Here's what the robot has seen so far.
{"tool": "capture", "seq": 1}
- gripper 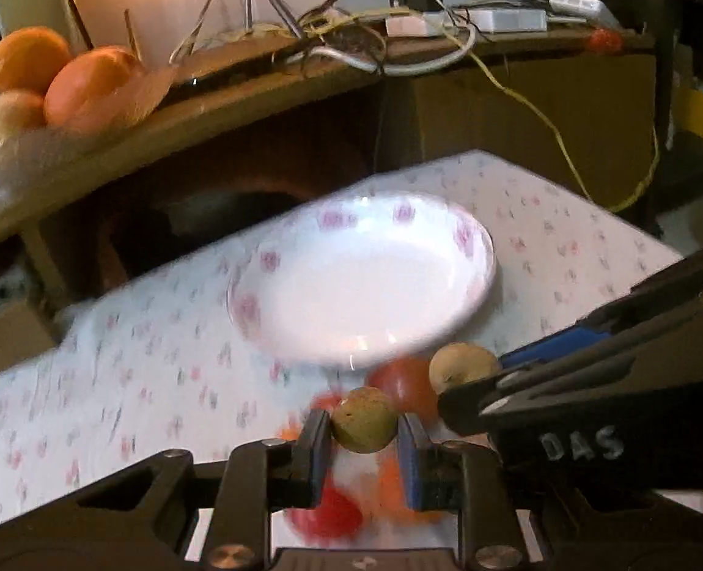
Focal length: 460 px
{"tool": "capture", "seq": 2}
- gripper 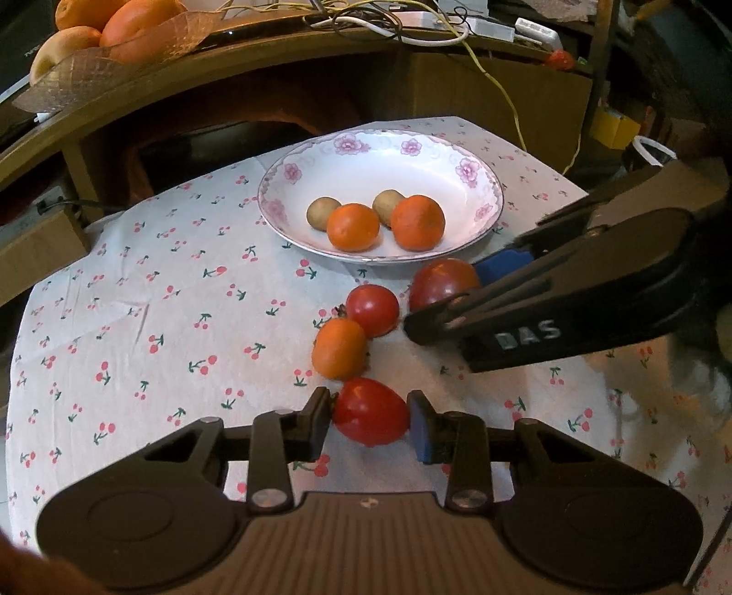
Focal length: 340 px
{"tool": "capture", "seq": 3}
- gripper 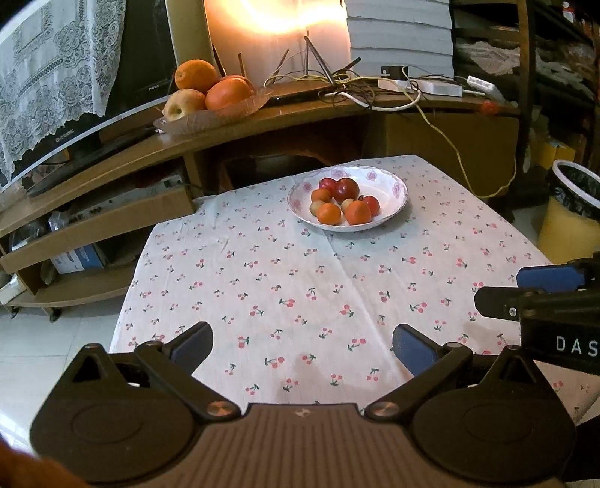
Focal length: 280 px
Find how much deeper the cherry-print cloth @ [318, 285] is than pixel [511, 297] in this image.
The cherry-print cloth @ [318, 285] sits 20.3 cm further back.
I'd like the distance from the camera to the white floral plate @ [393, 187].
It's 41.7 cm away.
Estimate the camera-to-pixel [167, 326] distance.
29.9 cm or so.
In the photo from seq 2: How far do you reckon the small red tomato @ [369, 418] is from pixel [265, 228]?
18.0 cm
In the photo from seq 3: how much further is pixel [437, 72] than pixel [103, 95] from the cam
Roughly 25.3 cm.
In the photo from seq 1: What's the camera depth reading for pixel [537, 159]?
I'd estimate 52.3 cm.
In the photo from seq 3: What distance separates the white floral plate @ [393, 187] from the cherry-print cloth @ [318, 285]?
About 21.3 cm apart.
